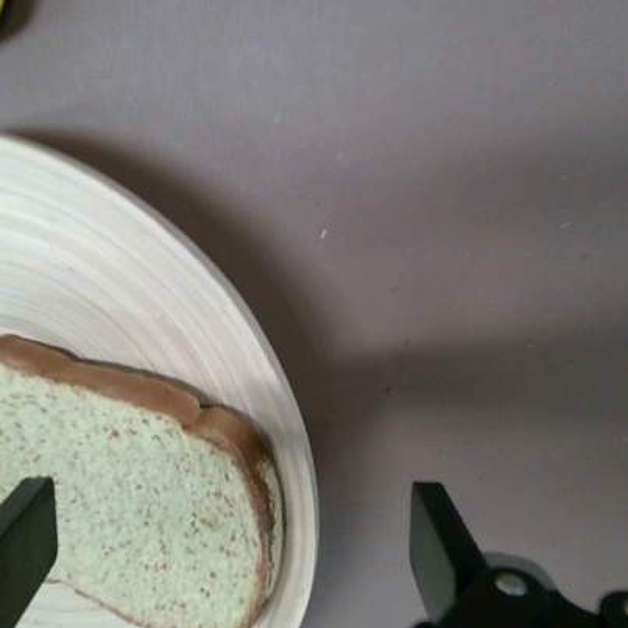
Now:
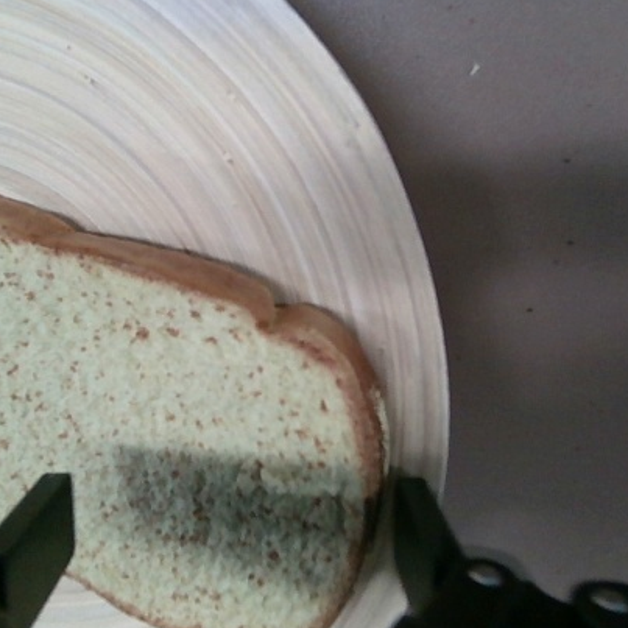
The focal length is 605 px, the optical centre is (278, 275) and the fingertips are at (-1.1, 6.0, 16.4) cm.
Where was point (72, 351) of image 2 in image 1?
[73, 445]
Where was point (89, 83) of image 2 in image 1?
[69, 269]
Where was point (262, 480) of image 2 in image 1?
[198, 526]
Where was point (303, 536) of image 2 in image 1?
[228, 561]
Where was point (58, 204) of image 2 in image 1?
[58, 341]
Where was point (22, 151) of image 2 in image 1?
[31, 309]
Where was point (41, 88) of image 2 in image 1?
[38, 272]
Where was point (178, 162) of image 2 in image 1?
[130, 316]
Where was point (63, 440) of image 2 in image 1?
[73, 504]
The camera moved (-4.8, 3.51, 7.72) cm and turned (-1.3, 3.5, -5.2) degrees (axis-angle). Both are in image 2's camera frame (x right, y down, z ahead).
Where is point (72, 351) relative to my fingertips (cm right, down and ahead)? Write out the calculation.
Same point in image 1: (73, 445)
Lens distortion: small
With the camera's turn undone = (73, 445) rotated by (1.3, -3.5, 5.2) degrees = (18, 413)
Parallax in y = 413 − 351 = 62 px
Pixels from centre = 413 − 275 = 138 px
Depth = (focal length × move down − pixels from centre × move ahead) ÷ parallax = (605 × 3.51 − 138 × 7.72) ÷ 62 = (2123.55 − 1065.36) ÷ 62 = 1058.19 ÷ 62 = 17.1 cm
Right of the camera = (x − centre x) × depth ÷ focal length = (72 − 278) × 17.1 ÷ 605 = -5.8 cm
Down from the camera = (y − centre y) × depth ÷ focal length = (351 − 275) × 17.1 ÷ 605 = 2.1 cm
From the fingertips = (right, down, depth) − fingertips = (-5.8, 2.1, 17.1) − (-1.1, 6.0, 16.4) = (-4.7, -3.9, 0.7) cm
Between the fingers? no
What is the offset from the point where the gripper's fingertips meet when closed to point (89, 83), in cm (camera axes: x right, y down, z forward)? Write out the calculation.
Same point in image 1: (69, 269)
Lens distortion: small
With the camera's turn undone = (69, 269) rotated by (1.3, -3.5, 5.2) degrees = (29, 234)
Parallax in y = 234 − 83 = 151 px
Pixels from centre = 234 − 275 = -41 px
Depth = (focal length × move down − pixels from centre × move ahead) ÷ parallax = (605 × 3.51 − (-41) × 7.72) ÷ 151 = (2123.55 − (-316.52)) ÷ 151 = 2440.07 ÷ 151 = 16.2 cm
Right of the camera = (x − centre x) × depth ÷ focal length = (89 − 278) × 16.2 ÷ 605 = -5.1 cm
Down from the camera = (y − centre y) × depth ÷ focal length = (83 − 275) × 16.2 ÷ 605 = -5.1 cm
From the fingertips = (right, down, depth) − fingertips = (-5.1, -5.1, 16.2) − (-1.1, 6.0, 16.4) = (-4.0, -11.1, -0.2) cm
Between the fingers? no
